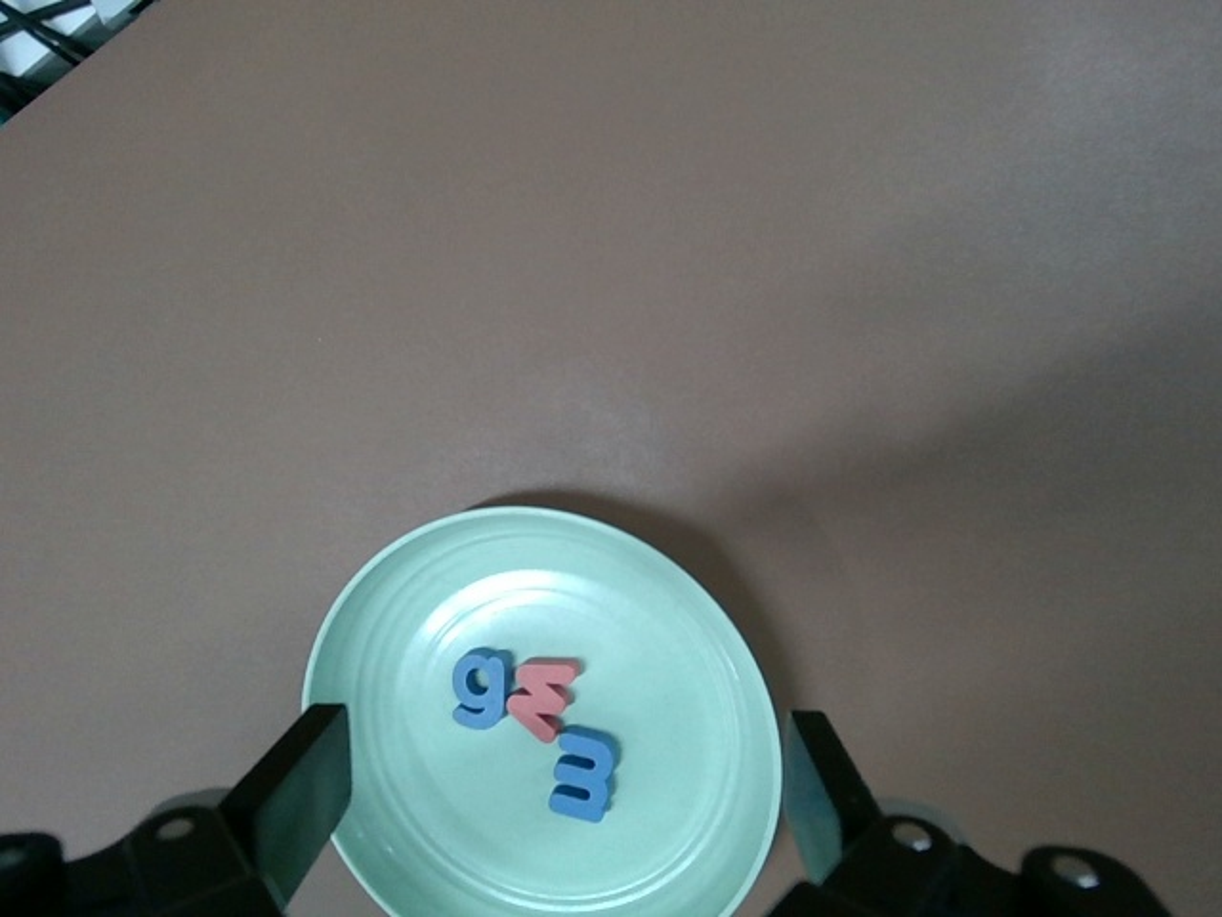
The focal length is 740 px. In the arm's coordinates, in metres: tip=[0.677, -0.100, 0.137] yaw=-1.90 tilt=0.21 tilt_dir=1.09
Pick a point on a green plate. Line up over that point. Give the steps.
Green plate: at (447, 831)
Spot straight below the gripper: (659, 603)
Error right in the picture ≈ -0.098 m
Error up in the picture ≈ -0.109 m
Picture right, in the arm's axes = (cos(yaw), sin(yaw)) = (cos(-1.90), sin(-1.90)) = (-0.323, -0.946)
Picture up, in the arm's axes = (-sin(yaw), cos(yaw)) = (0.946, -0.323)
Move = error right × picture right + error up × picture up = -0.098 × (-0.323, -0.946) + (-0.109) × (0.946, -0.323) = (-0.071, 0.128) m
Target = tip + move = (0.677, -0.100) + (-0.071, 0.128) = (0.606, 0.028) m
Length of the move = √((-0.071)² + 0.128²) = 0.146 m
Lined up before the move (within 0.02 m)? 0.146 ≥ 0.02, so no
